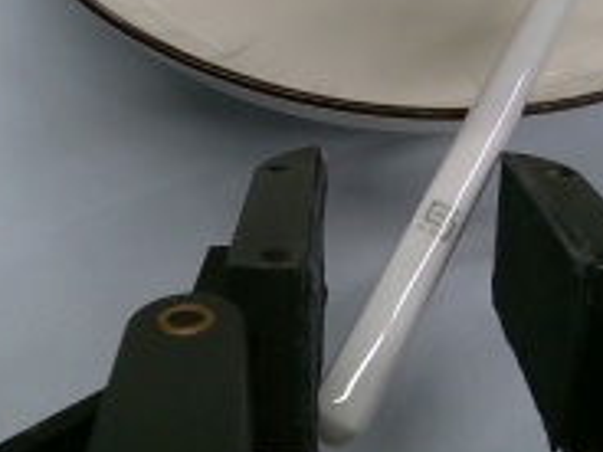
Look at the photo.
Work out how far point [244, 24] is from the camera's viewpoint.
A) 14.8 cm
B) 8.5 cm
A)
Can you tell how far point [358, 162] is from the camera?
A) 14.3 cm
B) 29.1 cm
A)
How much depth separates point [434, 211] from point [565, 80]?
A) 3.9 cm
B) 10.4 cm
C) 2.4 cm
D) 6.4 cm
A)
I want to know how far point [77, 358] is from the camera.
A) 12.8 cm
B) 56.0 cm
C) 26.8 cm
A)
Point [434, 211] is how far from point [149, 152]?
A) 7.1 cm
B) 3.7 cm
A)
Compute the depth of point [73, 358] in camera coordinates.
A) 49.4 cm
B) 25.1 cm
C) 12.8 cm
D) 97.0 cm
C)
